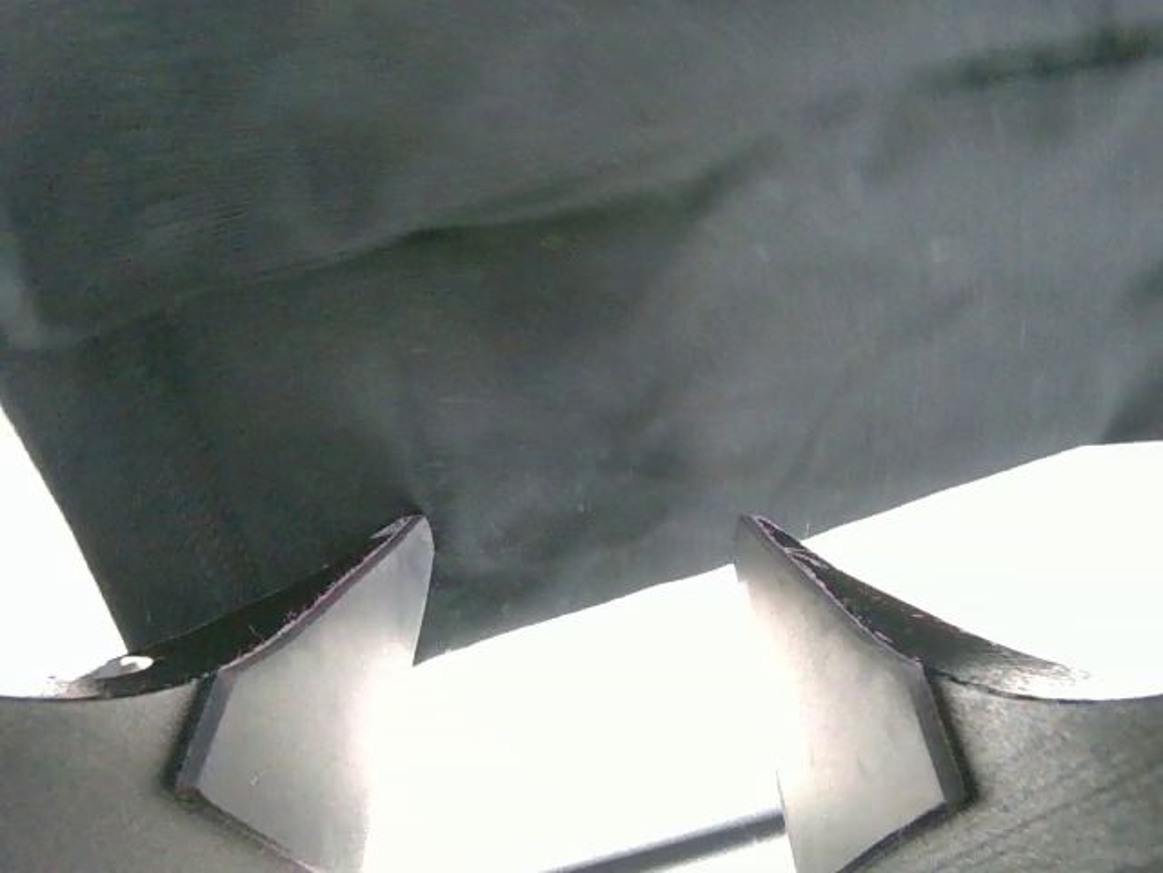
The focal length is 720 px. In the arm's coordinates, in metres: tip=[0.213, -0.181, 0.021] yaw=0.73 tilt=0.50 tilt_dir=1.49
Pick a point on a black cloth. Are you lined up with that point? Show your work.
Black cloth: pixel (571, 280)
Going straight down, the gripper lands at: (569, 515)
Offset right in the image ≈ 0.004 m
Offset up in the image ≈ 0.048 m
Image right, in the arm's axes = (cos(yaw), sin(yaw)) = (cos(0.73), sin(0.73)) = (0.745, 0.667)
Image up, in the arm's axes = (-sin(yaw), cos(yaw)) = (-0.667, 0.745)
Move = offset right × image right + offset up × image up = 0.004 × (0.745, 0.667) + 0.048 × (-0.667, 0.745) = (-0.029, 0.038) m
New position = tip + move = (0.213, -0.181) + (-0.029, 0.038) = (0.184, -0.143) m
Length of the move = √((-0.029)² + 0.038²) = 0.048 m
Lined up (within 0.02 m)? 0.048 ≥ 0.02, so no
